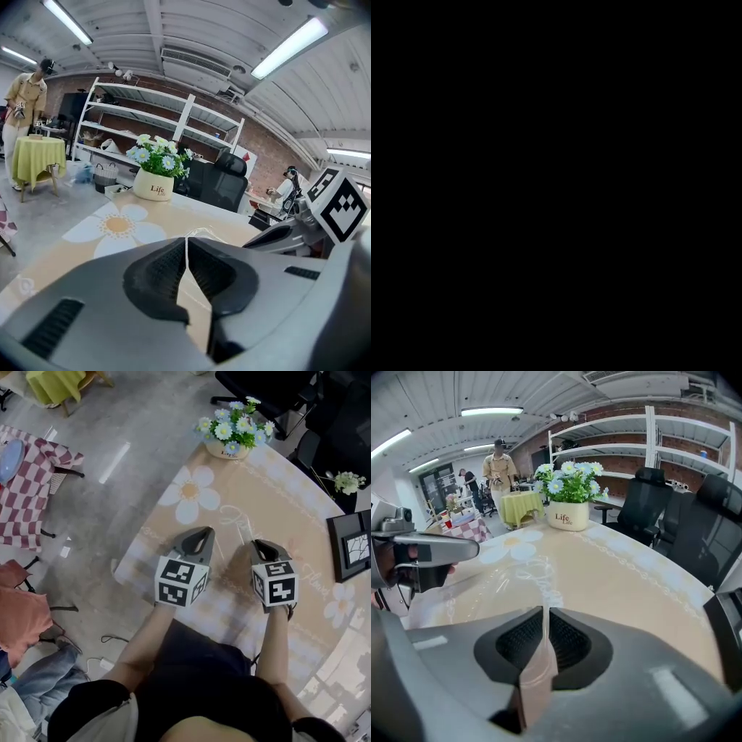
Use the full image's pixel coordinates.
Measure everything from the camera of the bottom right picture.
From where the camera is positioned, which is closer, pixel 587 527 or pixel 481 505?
pixel 587 527

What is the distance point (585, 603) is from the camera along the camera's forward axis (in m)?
0.15

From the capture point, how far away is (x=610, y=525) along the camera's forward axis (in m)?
1.17

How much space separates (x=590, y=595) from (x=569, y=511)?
210 mm

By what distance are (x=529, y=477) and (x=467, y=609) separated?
4.65 meters

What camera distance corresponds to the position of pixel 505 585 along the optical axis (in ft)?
0.55

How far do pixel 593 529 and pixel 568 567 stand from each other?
0.17m

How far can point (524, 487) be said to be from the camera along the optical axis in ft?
11.13

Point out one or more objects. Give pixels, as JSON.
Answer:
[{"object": "film", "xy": [500, 583]}]

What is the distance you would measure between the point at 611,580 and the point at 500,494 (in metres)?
2.21

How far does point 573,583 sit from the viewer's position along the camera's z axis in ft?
0.57

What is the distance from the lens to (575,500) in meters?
0.26

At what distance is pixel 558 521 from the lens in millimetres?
296

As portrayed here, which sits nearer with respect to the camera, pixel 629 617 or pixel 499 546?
pixel 629 617

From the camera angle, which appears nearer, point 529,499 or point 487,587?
point 487,587

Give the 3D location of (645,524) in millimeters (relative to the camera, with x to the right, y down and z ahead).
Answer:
(907, -319, 932)

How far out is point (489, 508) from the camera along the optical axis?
3.29 metres

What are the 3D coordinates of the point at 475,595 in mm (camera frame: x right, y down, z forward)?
(-132, 66, 148)
